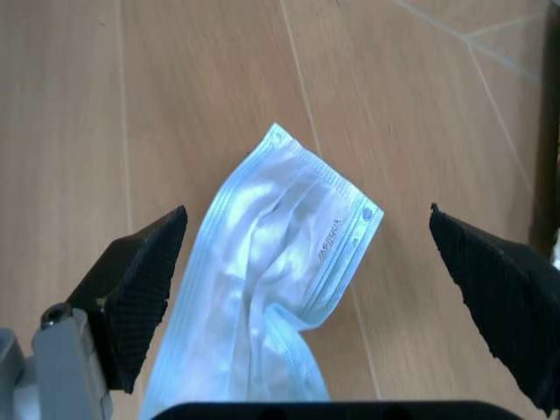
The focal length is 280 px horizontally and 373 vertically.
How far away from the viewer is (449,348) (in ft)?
0.623

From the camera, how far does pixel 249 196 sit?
0.203 metres

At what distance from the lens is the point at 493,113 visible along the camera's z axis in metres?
0.231

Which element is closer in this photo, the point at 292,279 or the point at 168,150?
the point at 292,279

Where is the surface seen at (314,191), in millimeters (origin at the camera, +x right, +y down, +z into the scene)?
(29, -11, 213)

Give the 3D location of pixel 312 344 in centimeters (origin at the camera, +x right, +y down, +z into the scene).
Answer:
(2.5, 6.9, 19.4)

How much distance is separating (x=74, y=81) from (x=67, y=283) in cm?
13.5

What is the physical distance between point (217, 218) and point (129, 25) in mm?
177

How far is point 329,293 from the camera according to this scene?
18.9 cm

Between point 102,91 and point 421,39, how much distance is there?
0.285 metres

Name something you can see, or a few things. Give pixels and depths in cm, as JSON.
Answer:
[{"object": "pale blue-white pleated face mask", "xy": [276, 280], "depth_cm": 18.9}]

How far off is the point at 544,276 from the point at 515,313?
11 millimetres

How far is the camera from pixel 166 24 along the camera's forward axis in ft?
0.852

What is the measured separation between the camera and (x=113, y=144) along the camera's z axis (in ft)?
0.760

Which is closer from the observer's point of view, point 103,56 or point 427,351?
point 427,351

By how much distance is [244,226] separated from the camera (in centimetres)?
19.7

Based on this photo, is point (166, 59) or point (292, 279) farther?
point (166, 59)

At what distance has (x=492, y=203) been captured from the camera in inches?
8.40
